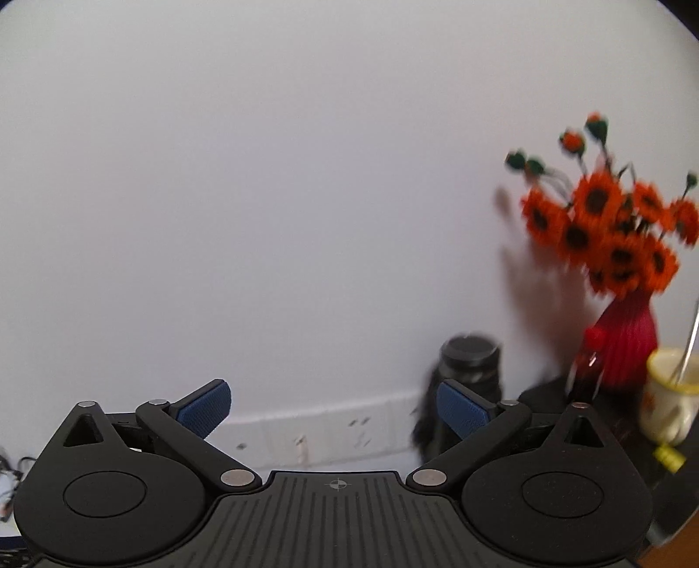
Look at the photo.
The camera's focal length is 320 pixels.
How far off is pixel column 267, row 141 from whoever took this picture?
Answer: 12.5 in
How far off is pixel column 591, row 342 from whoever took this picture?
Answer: 11.1 in
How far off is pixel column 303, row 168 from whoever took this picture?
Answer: 13.0 in
